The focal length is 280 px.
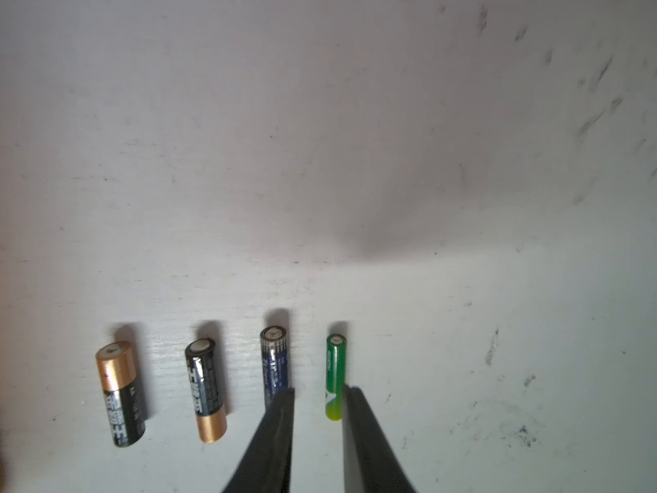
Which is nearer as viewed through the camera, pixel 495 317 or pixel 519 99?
pixel 519 99

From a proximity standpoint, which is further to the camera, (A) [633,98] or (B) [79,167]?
(A) [633,98]

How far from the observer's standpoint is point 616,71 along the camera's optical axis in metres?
0.128

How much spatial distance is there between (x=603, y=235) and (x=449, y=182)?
0.088 metres

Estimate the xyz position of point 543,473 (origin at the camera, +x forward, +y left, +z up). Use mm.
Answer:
(187, -138, -136)

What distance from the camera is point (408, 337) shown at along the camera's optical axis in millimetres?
149

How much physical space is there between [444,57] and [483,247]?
83mm

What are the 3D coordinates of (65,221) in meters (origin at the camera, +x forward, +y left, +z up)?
(0.114, 0.115, 0.010)

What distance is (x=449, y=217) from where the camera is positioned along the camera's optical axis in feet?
0.445

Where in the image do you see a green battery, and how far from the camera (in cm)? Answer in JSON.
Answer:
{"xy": [334, 376], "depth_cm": 14.0}

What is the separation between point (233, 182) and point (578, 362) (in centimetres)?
21.0

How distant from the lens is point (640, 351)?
0.170 m

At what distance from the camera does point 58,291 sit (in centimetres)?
12.1

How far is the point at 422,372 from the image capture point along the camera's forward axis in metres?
0.156

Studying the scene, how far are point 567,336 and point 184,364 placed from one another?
0.208m

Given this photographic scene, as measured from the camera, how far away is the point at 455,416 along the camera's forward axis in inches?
6.57

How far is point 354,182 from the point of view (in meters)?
0.126
